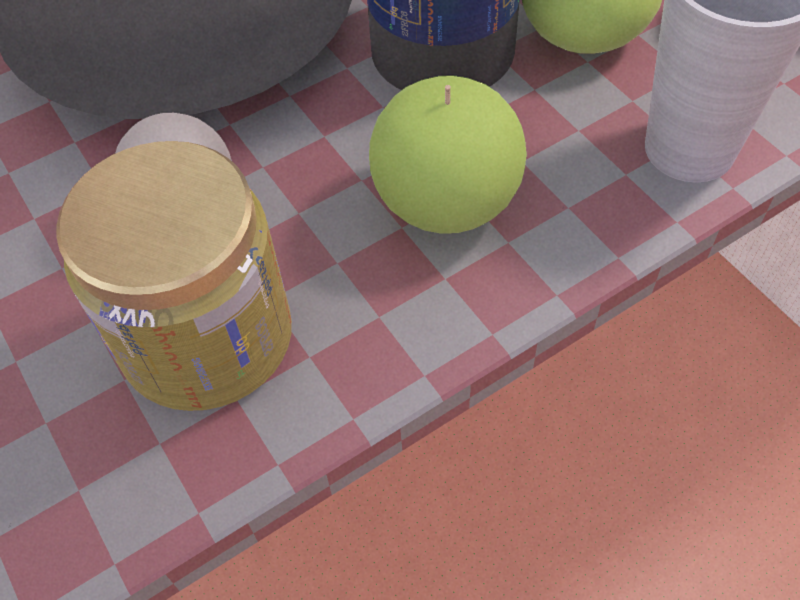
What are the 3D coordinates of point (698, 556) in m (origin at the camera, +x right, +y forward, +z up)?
(0.343, 1.040, -0.295)

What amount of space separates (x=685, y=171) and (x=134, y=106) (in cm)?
30.6

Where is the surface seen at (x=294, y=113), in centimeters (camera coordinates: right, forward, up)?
(-6.1, 52.8, 10.9)

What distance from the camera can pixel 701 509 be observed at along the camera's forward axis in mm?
1070

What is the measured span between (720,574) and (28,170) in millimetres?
863

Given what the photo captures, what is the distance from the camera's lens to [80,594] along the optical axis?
1.246ft

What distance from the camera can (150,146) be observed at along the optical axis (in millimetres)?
381

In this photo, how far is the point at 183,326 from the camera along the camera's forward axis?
1.177 feet

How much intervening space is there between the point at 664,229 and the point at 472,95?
127 mm

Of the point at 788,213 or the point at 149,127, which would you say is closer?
the point at 149,127

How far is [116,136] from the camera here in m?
0.52

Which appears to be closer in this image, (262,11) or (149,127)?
(149,127)

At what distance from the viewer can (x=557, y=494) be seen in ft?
3.57

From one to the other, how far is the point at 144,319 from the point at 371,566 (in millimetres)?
758

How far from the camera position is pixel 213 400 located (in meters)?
0.41

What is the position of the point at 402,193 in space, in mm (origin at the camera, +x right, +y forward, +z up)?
(1, 434, 51)

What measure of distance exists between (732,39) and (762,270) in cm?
88.4

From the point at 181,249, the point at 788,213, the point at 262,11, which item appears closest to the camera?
the point at 181,249

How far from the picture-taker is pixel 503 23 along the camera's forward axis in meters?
0.50

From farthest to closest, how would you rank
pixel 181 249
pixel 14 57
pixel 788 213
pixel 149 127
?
pixel 788 213
pixel 14 57
pixel 149 127
pixel 181 249

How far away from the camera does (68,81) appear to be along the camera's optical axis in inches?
20.79

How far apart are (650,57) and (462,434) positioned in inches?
26.53

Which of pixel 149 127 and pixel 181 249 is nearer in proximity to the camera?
pixel 181 249
